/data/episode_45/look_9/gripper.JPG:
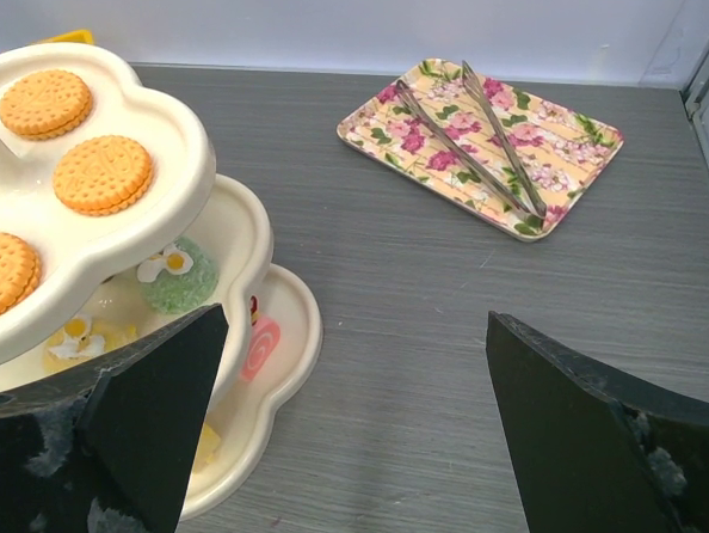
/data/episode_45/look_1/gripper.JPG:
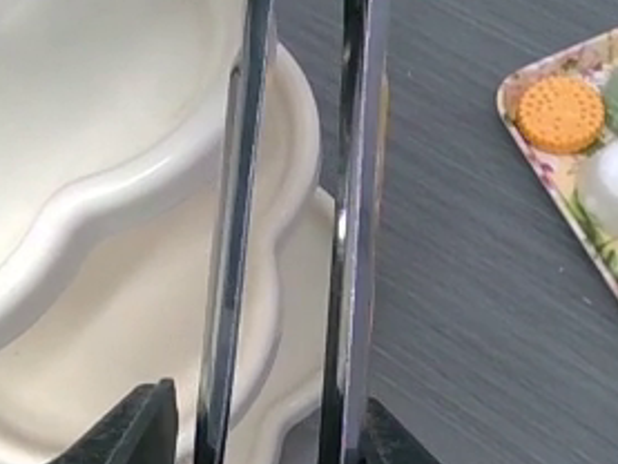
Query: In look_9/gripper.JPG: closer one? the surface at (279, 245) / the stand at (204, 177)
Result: stand at (204, 177)
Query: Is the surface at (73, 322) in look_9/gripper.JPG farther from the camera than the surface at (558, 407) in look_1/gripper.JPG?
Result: No.
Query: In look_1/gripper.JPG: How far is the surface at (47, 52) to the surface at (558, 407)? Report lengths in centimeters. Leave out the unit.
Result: 30.7
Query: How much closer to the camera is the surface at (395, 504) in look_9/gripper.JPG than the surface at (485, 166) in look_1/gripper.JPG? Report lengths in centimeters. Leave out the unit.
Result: 15.1
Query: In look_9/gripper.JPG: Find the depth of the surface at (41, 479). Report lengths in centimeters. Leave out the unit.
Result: 6.7
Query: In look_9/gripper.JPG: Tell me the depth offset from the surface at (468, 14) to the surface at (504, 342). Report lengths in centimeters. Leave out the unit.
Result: -49.0
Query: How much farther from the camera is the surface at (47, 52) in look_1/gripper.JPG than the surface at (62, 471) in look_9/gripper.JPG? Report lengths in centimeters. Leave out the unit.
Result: 18.3
